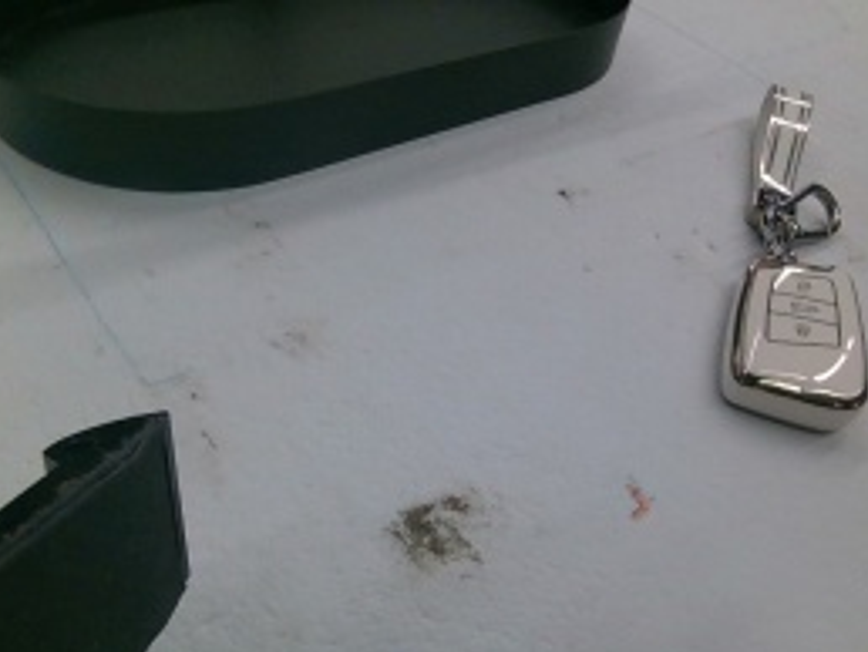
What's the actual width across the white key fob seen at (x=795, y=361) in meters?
0.041 metres
